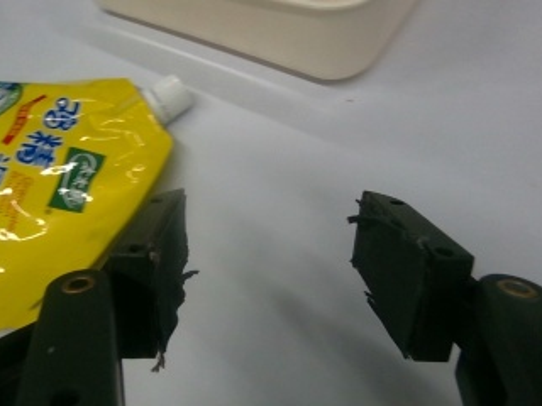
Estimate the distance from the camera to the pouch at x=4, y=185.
16.4 centimetres
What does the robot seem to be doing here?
handling items on a table
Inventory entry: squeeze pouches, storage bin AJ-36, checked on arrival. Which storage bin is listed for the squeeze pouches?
AJ-36
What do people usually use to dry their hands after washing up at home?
a towel
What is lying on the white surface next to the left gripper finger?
a yellow pouch
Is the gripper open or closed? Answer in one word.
open
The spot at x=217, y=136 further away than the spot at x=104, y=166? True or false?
true
